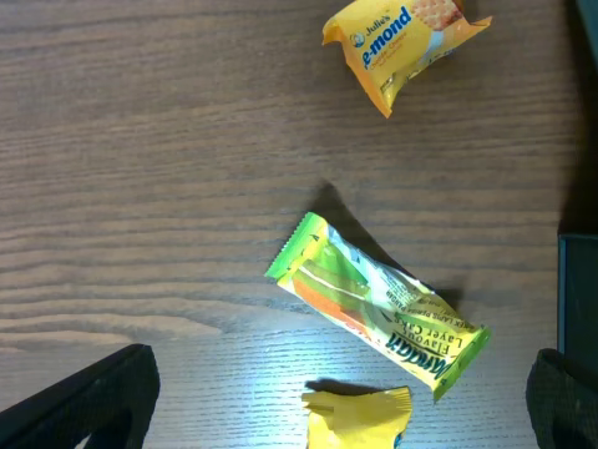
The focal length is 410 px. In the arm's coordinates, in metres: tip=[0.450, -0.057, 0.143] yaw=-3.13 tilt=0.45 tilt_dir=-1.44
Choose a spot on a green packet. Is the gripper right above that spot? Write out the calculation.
Green packet: pixel (368, 297)
Spot straight below the gripper: (352, 285)
Error right in the image ~ 0.009 m
Error up in the image ~ -0.006 m
Image right, in the arm's axes = (cos(yaw), sin(yaw)) = (cos(-3.13), sin(-3.13)) = (-1.000, -0.012)
Image up, in the arm's axes = (-sin(yaw), cos(yaw)) = (0.012, -1.000)
Move = error right * image right + error up * image up = 0.009 * (-1.000, -0.012) + (-0.006) * (0.012, -1.000) = (-0.009, 0.006) m
Goal = tip + move = (0.450, -0.057) + (-0.009, 0.006) = (0.441, -0.051) m
Distance to move = sqrt((-0.009)**2 + 0.006**2) = 0.011 m
Lined up (within 0.02 m)? 0.011 < 0.02, so yes
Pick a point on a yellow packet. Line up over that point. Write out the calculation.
Yellow packet: pixel (354, 422)
Spot straight below the gripper: (352, 285)
Error right in the image ~ 0.001 m
Error up in the image ~ -0.078 m
Image right, in the arm's axes = (cos(yaw), sin(yaw)) = (cos(-3.13), sin(-3.13)) = (-1.000, -0.012)
Image up, in the arm's axes = (-sin(yaw), cos(yaw)) = (0.012, -1.000)
Move = error right * image right + error up * image up = 0.001 * (-1.000, -0.012) + (-0.078) * (0.012, -1.000) = (-0.002, 0.078) m
Goal = tip + move = (0.450, -0.057) + (-0.002, 0.078) = (0.448, 0.021) m
Distance to move = sqrt((-0.002)**2 + 0.078**2) = 0.078 m
Lined up to begin with (within 0.02 m)? 0.078 >= 0.02, so no
